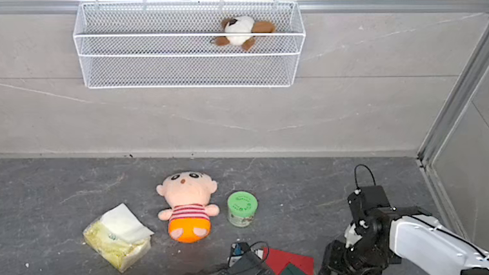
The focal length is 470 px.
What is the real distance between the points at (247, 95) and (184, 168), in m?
0.241
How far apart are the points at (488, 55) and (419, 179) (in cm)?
33.2
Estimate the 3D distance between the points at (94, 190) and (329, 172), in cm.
59.6
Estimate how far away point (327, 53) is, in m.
1.037
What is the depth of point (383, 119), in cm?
118.6
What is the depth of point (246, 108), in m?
1.158
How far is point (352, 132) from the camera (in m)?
1.206
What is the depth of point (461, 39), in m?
1.008
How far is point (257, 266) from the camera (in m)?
0.677
